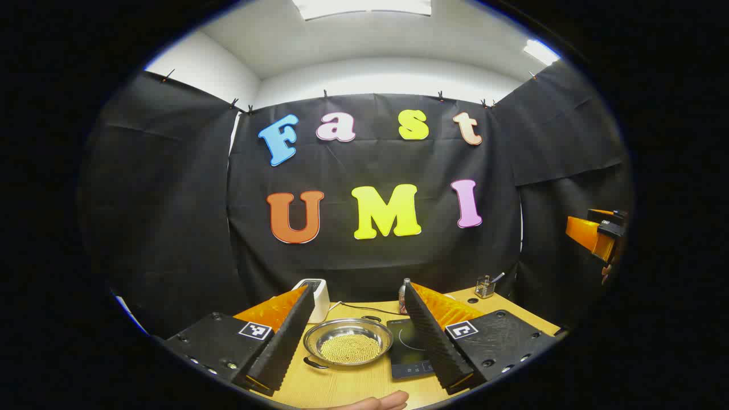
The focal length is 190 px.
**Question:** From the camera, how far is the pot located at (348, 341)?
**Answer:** The depth is 449 mm.

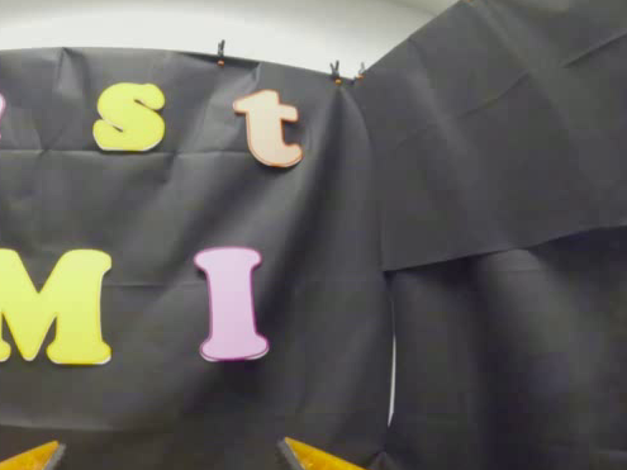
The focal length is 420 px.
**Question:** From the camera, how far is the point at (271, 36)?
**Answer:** The depth is 1828 mm.

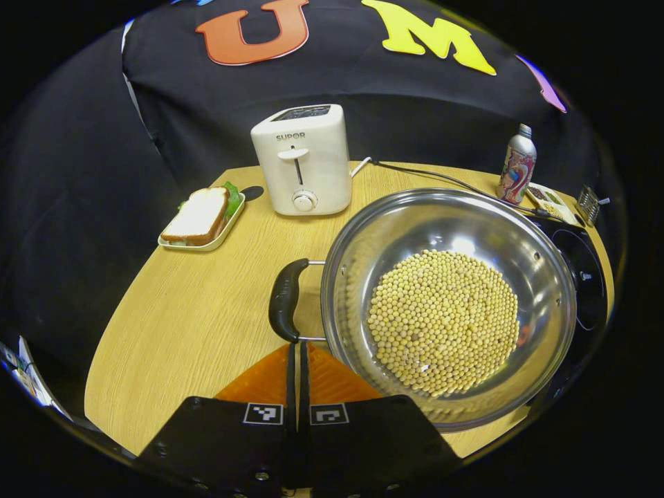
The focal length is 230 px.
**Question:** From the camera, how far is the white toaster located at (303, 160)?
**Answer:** The depth is 247 mm.

